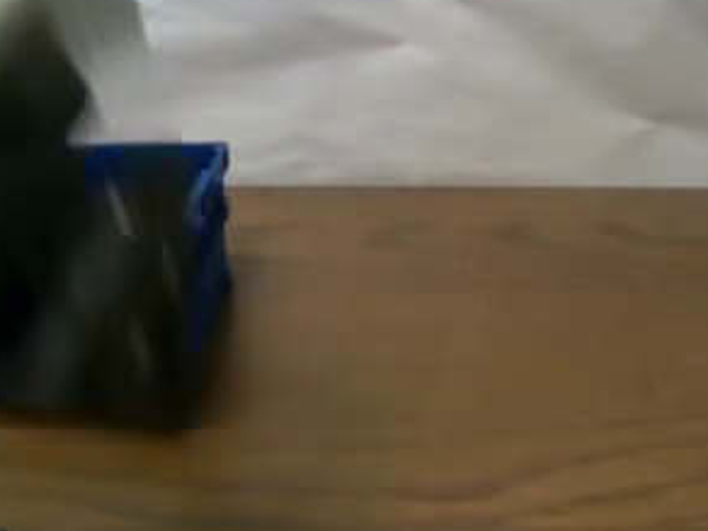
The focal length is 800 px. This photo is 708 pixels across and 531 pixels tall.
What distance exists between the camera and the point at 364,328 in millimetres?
435

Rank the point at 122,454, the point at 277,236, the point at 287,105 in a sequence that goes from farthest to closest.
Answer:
the point at 287,105 → the point at 277,236 → the point at 122,454

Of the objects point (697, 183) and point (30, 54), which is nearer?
point (30, 54)

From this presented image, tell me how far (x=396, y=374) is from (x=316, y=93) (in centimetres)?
26.8

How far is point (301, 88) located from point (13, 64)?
44.5 centimetres

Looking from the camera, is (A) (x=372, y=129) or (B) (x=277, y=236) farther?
(A) (x=372, y=129)

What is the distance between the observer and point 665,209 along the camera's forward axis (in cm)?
56.6

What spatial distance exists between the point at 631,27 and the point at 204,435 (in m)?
0.404

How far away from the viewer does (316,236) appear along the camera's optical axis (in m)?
0.533

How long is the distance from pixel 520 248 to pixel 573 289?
59 mm

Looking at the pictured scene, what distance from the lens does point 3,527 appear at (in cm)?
31.4

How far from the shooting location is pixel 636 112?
1.901 feet

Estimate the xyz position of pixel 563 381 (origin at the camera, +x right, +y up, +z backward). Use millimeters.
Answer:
(105, -58, -391)

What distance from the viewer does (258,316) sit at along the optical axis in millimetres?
449

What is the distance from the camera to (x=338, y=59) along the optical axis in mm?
576

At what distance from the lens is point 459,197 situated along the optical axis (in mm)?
586

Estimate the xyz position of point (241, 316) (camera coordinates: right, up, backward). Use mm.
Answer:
(-63, -29, -450)

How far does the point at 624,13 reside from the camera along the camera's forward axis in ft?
1.792

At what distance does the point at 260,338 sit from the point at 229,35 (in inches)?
9.87

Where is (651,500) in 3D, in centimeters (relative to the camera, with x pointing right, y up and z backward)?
(12.4, -9.8, -32.1)

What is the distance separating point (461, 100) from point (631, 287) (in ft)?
0.641

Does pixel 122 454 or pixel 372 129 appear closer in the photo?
pixel 122 454

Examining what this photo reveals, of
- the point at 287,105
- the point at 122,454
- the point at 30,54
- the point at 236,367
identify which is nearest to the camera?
the point at 30,54
